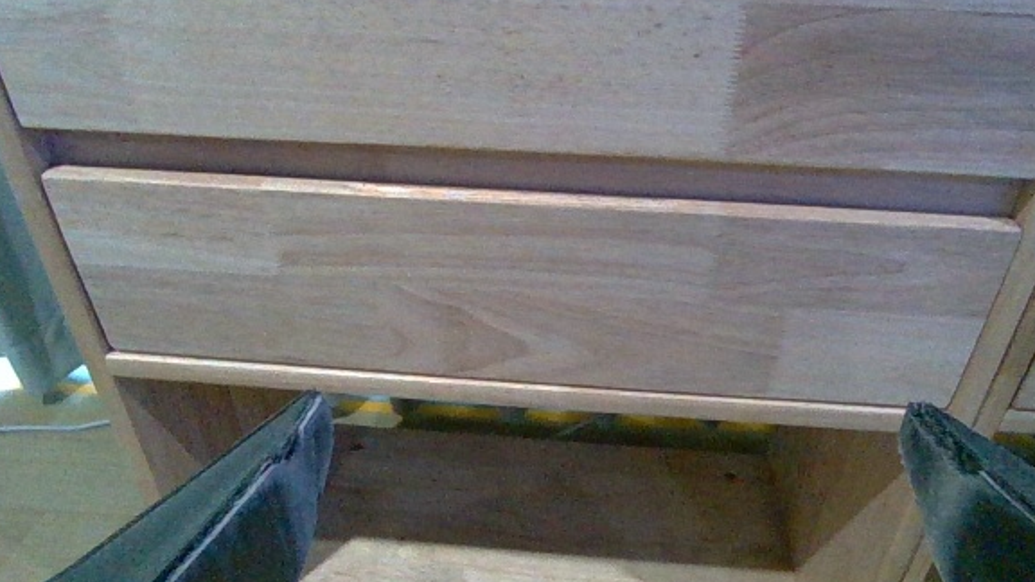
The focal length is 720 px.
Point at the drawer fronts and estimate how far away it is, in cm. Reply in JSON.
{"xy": [514, 282], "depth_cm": 41.9}
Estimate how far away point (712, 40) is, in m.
0.34
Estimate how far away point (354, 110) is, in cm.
37.1
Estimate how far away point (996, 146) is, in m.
0.35
